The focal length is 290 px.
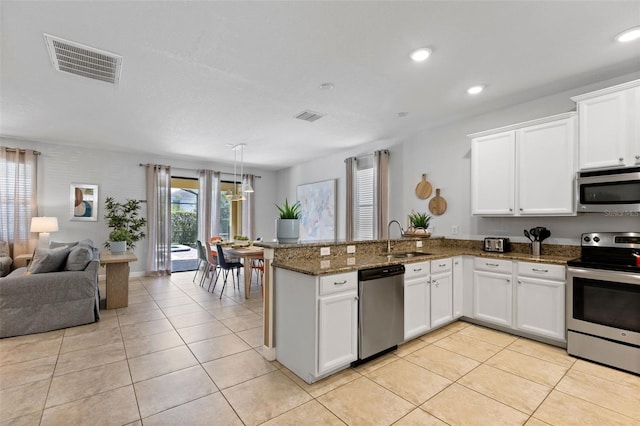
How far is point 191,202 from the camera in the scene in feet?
24.0

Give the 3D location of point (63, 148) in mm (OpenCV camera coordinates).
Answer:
(-5003, -1258, 5691)

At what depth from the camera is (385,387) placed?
7.17ft

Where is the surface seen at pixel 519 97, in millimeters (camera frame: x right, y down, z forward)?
(2326, -1347, 3402)

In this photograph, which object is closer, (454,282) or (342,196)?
(454,282)

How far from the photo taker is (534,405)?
1.97 m

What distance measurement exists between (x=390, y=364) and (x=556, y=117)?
2.98m

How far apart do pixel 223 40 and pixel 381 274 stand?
234 centimetres

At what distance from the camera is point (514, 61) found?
104 inches

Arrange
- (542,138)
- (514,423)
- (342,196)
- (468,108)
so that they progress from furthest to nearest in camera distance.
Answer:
(342,196), (468,108), (542,138), (514,423)

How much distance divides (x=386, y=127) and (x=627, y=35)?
8.77ft

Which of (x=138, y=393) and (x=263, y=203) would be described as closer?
(x=138, y=393)

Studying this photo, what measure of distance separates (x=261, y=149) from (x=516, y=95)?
4.33 m

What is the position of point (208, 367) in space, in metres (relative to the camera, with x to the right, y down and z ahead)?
(-0.95, 1.32, 2.49)

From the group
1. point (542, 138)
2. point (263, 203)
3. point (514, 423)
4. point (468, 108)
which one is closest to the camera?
point (514, 423)

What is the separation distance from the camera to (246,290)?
464 cm

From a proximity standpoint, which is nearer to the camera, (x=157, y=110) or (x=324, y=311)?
(x=324, y=311)

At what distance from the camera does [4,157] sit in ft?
16.7

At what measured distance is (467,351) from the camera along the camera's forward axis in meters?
2.79

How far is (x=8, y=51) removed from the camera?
250cm

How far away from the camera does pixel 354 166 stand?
19.4 ft

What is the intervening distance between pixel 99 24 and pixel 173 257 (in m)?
5.96

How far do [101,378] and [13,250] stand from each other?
15.4 feet
